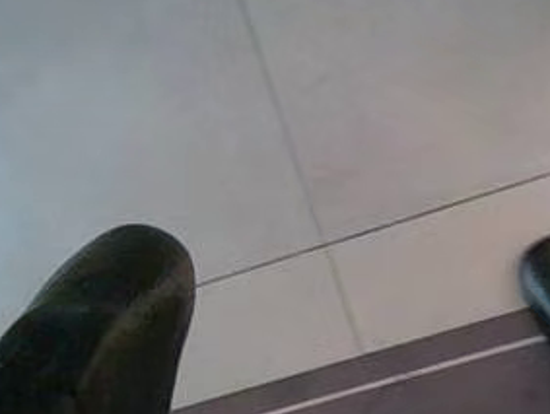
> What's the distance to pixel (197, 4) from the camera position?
25.8 inches
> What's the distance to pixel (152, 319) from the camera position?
3.5 inches
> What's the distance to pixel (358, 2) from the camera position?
24.5 inches
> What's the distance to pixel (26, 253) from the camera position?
28.3 inches
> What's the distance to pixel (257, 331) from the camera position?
26.9 inches
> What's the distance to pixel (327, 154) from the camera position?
25.4 inches
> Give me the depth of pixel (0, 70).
27.5 inches
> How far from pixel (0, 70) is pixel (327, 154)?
11.2 inches
